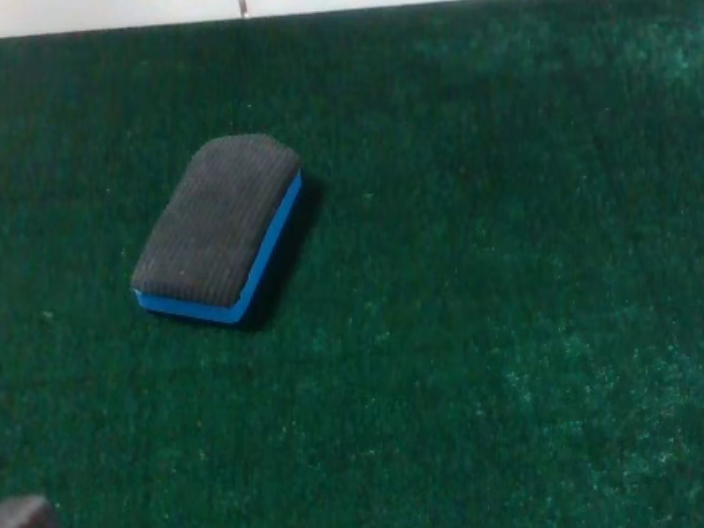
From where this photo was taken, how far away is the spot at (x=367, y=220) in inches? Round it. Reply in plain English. I'd estimate 21 inches.
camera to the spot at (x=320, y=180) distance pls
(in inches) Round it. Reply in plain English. Approximately 22 inches.
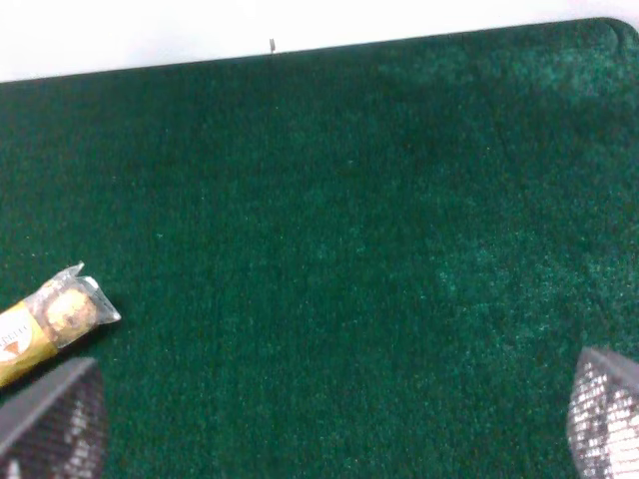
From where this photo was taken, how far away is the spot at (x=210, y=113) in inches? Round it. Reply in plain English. I'd estimate 24 inches.
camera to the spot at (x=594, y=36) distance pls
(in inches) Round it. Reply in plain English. Approximately 24 inches.
